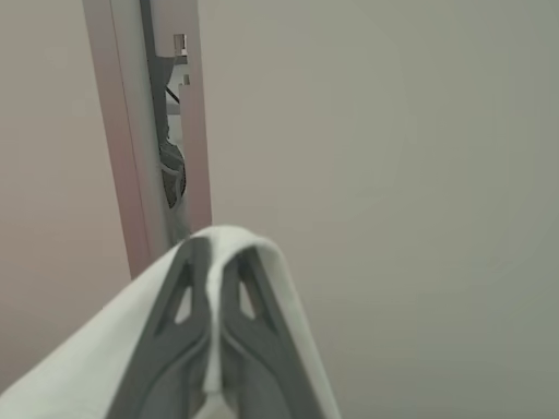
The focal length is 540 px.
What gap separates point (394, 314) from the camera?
46.0 centimetres

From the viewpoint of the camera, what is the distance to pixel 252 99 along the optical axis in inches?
14.33

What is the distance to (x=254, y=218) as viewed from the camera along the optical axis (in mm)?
413

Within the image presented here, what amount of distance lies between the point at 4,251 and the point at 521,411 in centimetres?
46.1

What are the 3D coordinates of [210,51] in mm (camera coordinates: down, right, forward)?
(-104, -46, 346)

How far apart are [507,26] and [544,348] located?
0.891 feet

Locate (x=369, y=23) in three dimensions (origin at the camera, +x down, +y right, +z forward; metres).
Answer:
(-0.117, 0.056, 0.340)

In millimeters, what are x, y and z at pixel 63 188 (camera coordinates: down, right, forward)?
(-15, -161, 386)

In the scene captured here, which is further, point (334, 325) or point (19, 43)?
point (334, 325)

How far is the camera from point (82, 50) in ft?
1.109

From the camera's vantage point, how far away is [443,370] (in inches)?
19.35

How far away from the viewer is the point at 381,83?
361 millimetres

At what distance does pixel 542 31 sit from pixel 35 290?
0.412 m

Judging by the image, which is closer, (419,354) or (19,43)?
(19,43)

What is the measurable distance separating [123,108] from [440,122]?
0.216m

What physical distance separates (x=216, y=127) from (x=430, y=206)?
0.539ft

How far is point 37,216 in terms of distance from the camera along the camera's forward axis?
0.397 m

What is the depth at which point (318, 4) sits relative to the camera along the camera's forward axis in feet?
1.093

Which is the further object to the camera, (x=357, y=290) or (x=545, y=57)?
(x=357, y=290)

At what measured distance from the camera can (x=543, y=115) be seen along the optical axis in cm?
37.4
